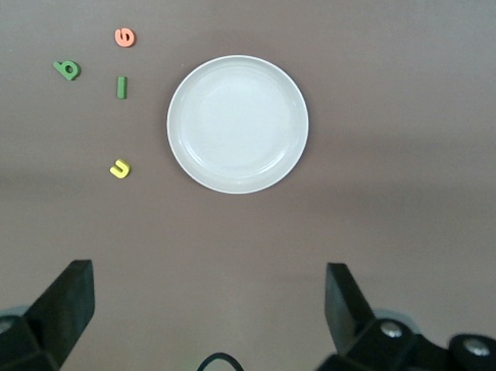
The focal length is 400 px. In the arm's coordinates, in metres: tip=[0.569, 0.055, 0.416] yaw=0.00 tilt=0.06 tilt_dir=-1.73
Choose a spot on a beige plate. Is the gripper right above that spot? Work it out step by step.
Beige plate: pixel (237, 124)
Going straight down, the gripper lands at: (231, 119)
Error right in the picture: about 0.008 m
Error up in the picture: about -0.008 m
Picture right, in the arm's axes = (cos(yaw), sin(yaw)) = (cos(0.00), sin(0.00)) = (1.000, 0.000)
Picture up, in the arm's axes = (-sin(yaw), cos(yaw)) = (0.000, 1.000)
Move = error right * picture right + error up * picture up = 0.008 * (1.000, 0.000) + (-0.008) * (0.000, 1.000) = (0.008, -0.008) m
New position = tip + move = (0.569, 0.055) + (0.008, -0.008) = (0.577, 0.047) m
Length of the move = sqrt(0.008^2 + (-0.008)^2) = 0.011 m
Lined up (within 0.02 m)? 0.011 < 0.02, so yes
